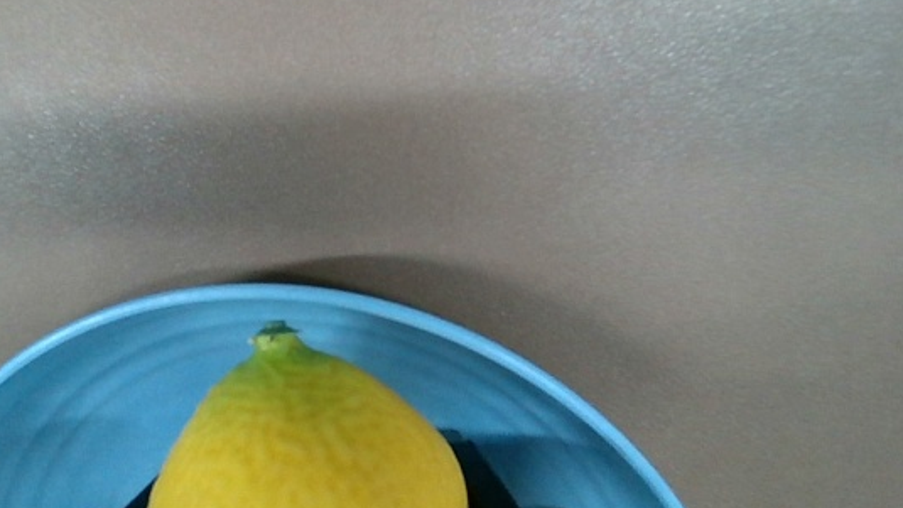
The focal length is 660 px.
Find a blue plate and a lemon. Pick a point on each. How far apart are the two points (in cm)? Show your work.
Blue plate: pixel (75, 424), depth ≈ 16.1 cm
Lemon: pixel (308, 503), depth ≈ 10.2 cm
Gap across the image ≈ 6.5 cm
Depth gap = 16.1 − 10.2 = 5.9 cm
Straight-line distance = √(gap across the image² + depth gap²) = √(6.5² + 5.9²) = 8.8 cm
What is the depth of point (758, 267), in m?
0.145
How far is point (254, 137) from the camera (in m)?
0.155
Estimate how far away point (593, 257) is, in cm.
15.0
